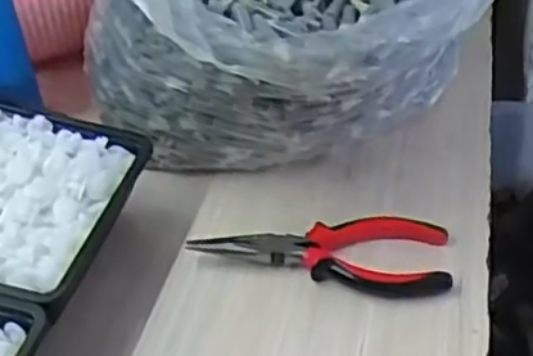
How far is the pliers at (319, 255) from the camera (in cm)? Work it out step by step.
Edge pixels: (185, 244), (447, 242)
Physical span parallel to the image plane ≈ 16.6 cm
Span in pixels = √((447 - 185)² + (244 - 242)²) = 262 px
Focal length ≈ 770 px
Depth = focal length × physical span / span in pixels = 770 × 16.6 / 262 = 48.8 cm
